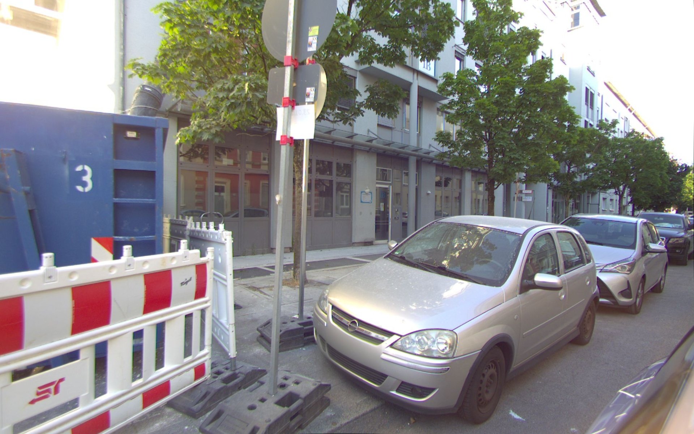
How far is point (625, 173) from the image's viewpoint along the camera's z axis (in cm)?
2833

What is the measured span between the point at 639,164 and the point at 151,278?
31359 mm

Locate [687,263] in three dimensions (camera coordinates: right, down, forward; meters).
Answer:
(11.02, 1.56, 11.46)

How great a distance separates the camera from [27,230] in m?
2.52

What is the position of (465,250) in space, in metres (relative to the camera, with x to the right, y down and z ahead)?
(1.20, 0.35, 3.53)

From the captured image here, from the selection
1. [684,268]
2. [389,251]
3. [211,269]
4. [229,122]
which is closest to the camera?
[389,251]

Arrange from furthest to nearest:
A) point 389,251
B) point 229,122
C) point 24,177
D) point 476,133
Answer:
point 476,133, point 229,122, point 389,251, point 24,177

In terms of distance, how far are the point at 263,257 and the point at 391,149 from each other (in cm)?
577

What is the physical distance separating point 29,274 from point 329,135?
8.62 m

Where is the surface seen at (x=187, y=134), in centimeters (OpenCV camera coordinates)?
(-231, -112, 534)

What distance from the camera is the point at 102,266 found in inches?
112

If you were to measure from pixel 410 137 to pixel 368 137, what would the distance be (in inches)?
110

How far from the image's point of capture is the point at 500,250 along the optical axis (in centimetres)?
338

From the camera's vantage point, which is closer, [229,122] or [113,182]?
[113,182]

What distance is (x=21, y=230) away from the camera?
99.5 inches

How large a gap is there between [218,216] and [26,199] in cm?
719

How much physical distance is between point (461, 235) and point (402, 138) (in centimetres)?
1168

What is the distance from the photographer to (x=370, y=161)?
13397 millimetres

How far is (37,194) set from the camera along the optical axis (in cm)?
269

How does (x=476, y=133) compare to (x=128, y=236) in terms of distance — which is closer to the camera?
(x=128, y=236)

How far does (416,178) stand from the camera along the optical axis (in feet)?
46.5

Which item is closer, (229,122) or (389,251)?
(389,251)

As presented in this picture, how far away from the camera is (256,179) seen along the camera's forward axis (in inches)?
727
